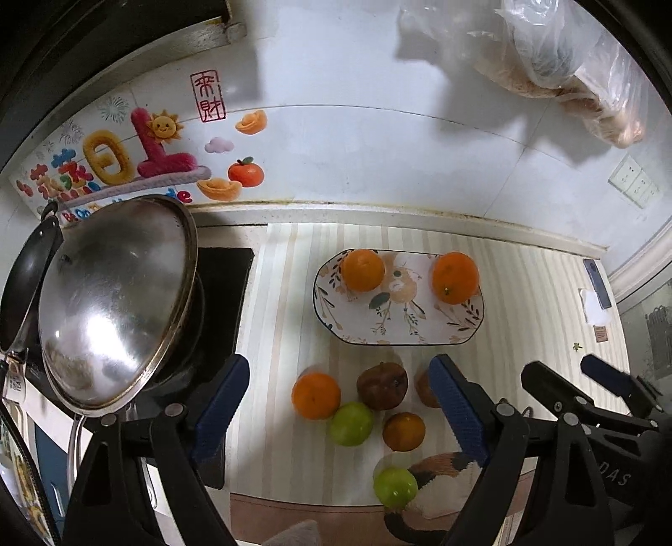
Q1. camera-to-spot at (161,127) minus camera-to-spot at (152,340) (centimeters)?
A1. Roughly 6.4 cm.

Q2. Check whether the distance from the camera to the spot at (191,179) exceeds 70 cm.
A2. No.

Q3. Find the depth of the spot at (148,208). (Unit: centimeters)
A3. Roughly 26.2 cm.

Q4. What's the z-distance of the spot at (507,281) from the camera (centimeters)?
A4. Roughly 43.6 cm.

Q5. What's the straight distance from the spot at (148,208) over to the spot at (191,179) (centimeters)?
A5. Roughly 14.3 cm.

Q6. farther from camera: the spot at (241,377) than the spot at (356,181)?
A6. No.

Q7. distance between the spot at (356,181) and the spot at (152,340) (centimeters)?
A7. Roughly 36.8 cm.

